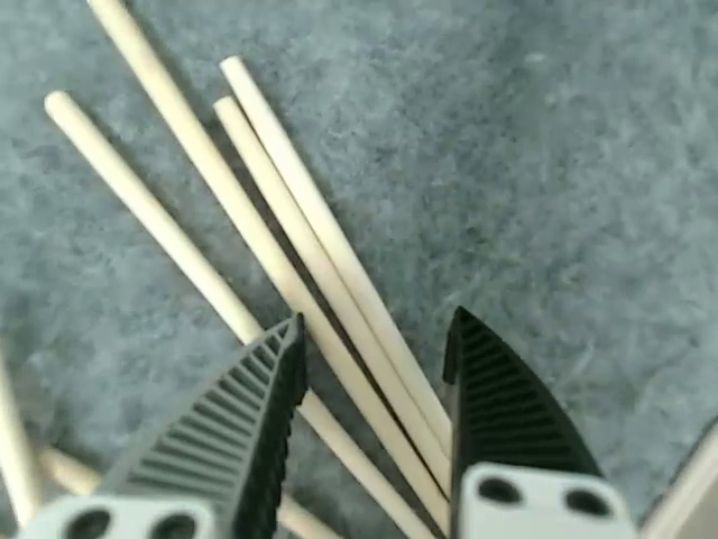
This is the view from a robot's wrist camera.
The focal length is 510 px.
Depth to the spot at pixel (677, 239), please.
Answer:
0.144 meters
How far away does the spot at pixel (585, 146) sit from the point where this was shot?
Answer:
0.135 meters
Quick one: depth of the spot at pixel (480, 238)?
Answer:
0.131 meters
